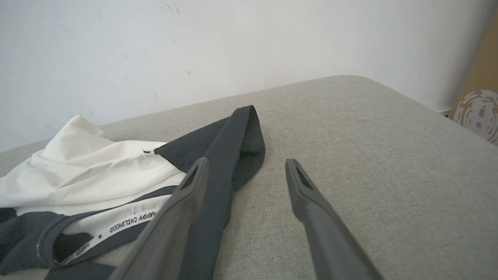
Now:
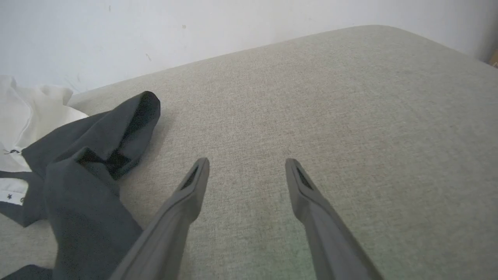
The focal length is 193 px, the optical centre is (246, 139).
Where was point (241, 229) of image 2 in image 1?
[232, 243]
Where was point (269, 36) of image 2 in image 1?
[261, 82]
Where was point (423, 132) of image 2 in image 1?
[369, 169]
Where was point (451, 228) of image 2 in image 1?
[380, 240]
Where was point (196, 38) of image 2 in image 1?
[198, 82]
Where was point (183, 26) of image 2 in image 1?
[188, 73]
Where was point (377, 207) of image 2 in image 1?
hidden
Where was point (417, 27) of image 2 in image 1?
[388, 73]
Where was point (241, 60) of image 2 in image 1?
[236, 106]
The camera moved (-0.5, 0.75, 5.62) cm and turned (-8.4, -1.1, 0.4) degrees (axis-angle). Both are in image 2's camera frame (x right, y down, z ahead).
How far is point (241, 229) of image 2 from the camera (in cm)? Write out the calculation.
Match in image 1: (232, 243)
Lens distortion: small
With the camera's turn undone = (232, 243) rotated by (8.4, 1.1, -0.4) degrees = (237, 209)
Parallax in y = 209 - 229 = -20 px
Pixels from centre = 209 - 139 = 70 px
Depth = (focal length * move down - pixels from centre * move ahead) / parallax = (193 * 0.75 - 70 * 5.62) / (-20) = (144.75 - 393.4) / (-20) = -248.65 / (-20) = 12.4 cm
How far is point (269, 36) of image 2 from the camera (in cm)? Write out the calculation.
Match in image 1: (261, 82)
Lens distortion: small
With the camera's turn undone = (261, 82) rotated by (8.4, 1.1, -0.4) degrees = (265, 49)
Parallax in y = 49 - 36 = 13 px
Pixels from centre = 49 - 139 = -90 px
Depth = (focal length * move down - pixels from centre * move ahead) / parallax = (193 * 0.75 - (-90) * 5.62) / 13 = (144.75 - (-505.8)) / 13 = 650.55 / 13 = 50.0 cm
